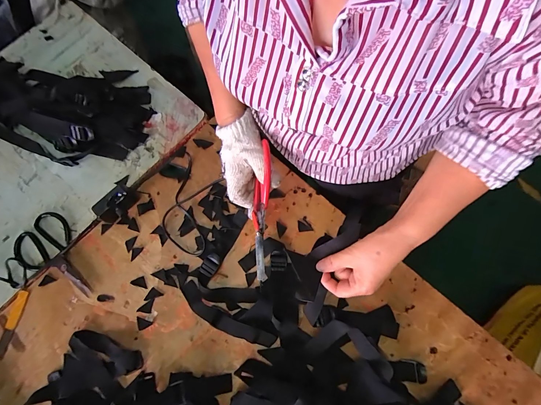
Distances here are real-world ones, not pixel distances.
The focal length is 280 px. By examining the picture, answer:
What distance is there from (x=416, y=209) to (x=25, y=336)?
646 millimetres

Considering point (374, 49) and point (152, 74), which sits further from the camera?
point (152, 74)

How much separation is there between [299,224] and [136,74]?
0.486m

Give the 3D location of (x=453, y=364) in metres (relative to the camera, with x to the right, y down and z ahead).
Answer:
(0.290, 0.258, 0.473)

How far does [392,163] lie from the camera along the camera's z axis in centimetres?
45.0

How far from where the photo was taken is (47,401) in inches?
16.73

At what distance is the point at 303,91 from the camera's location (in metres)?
0.258

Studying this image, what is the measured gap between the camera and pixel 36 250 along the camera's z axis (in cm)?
49.9

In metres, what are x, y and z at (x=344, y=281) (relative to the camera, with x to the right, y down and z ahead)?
(0.100, 0.107, 0.393)

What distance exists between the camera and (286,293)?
1.573 feet

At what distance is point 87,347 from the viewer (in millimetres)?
452

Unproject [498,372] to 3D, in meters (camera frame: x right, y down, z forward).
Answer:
(0.358, 0.268, 0.473)

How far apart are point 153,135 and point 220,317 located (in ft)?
1.250

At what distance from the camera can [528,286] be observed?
3.845 feet

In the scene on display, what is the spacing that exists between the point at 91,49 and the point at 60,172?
313 millimetres

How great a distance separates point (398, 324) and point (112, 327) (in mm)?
487

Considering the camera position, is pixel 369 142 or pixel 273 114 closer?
pixel 369 142

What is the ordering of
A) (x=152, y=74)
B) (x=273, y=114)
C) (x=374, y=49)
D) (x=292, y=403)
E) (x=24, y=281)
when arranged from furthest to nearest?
(x=152, y=74) > (x=24, y=281) > (x=292, y=403) > (x=273, y=114) > (x=374, y=49)

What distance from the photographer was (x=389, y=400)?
0.434 m

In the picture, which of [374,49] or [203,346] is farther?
[203,346]

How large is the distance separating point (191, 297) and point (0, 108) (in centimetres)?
54.3

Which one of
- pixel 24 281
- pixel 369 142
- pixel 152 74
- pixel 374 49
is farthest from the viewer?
pixel 152 74

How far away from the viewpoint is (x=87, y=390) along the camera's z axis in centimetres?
43.5
